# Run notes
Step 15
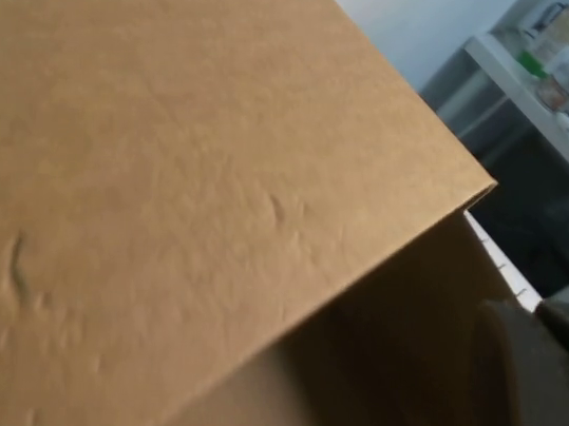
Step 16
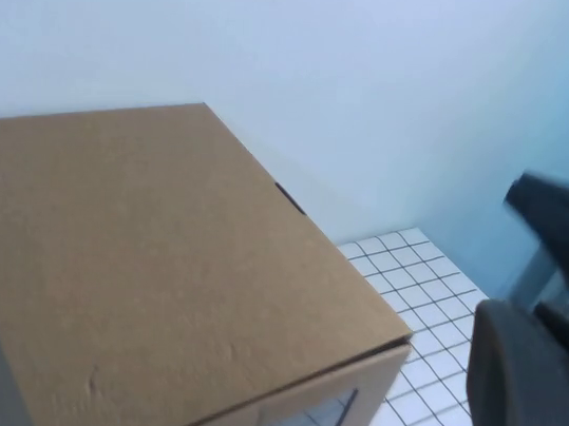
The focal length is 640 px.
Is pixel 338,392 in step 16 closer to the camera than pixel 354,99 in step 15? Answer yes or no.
No
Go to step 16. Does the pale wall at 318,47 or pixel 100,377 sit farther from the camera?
The pale wall at 318,47
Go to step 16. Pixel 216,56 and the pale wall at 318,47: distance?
Approximately 129 millimetres
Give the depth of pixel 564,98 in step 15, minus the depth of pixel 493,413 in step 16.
1287 millimetres
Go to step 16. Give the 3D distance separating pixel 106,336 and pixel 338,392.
Approximately 170 millimetres
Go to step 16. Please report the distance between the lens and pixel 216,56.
Approximately 690 millimetres
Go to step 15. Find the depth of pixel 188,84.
Approximately 252 millimetres
